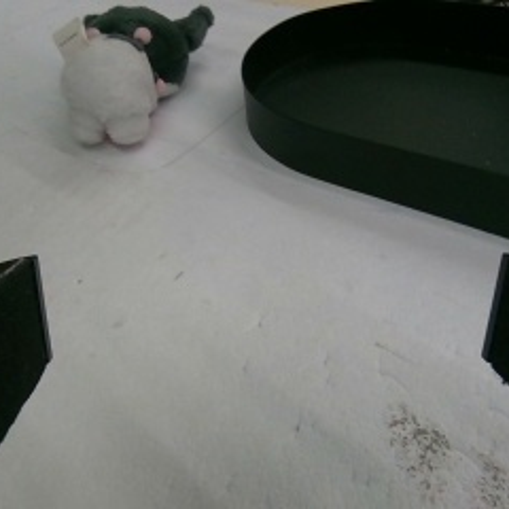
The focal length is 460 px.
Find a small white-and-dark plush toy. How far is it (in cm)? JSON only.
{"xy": [109, 88], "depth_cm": 23.8}
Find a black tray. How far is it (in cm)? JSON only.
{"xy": [476, 111], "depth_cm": 25.0}
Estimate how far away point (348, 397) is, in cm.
15.2
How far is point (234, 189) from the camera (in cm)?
23.2
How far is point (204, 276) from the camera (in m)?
0.20
